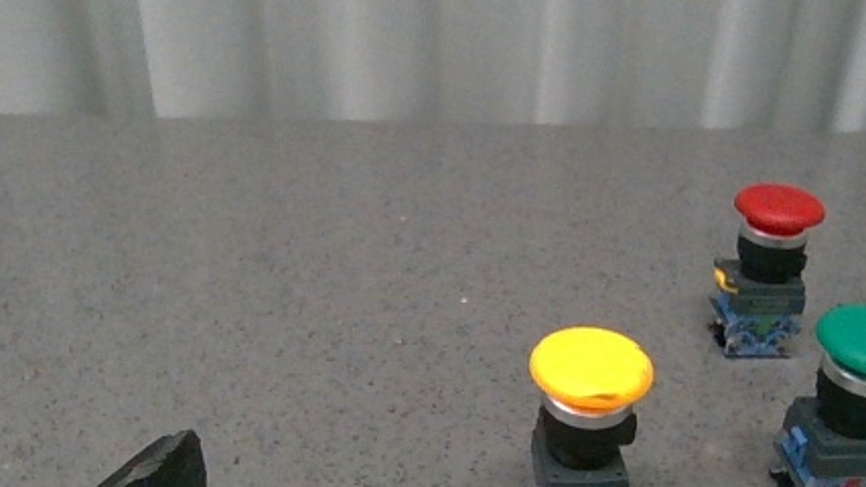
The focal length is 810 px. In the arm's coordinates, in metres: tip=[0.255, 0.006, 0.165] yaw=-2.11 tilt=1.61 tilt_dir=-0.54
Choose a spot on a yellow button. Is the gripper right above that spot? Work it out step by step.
Yellow button: at (591, 370)
Spot straight below the gripper: below the image
Error right in the image: about 0.037 m
Error up in the image: about 0.128 m
Image right, in the arm's axes = (cos(yaw), sin(yaw)) = (cos(-2.11), sin(-2.11)) = (-0.513, -0.858)
Image up, in the arm's axes = (-sin(yaw), cos(yaw)) = (0.858, -0.513)
Move = error right * image right + error up * image up = 0.037 * (-0.513, -0.858) + 0.128 * (0.858, -0.513) = (0.091, -0.097) m
New position = tip + move = (0.255, 0.006) + (0.091, -0.097) = (0.346, -0.091) m
Length of the move = sqrt(0.091^2 + (-0.097)^2) = 0.133 m
Lined up (within 0.02 m)? 0.133 >= 0.02, so no
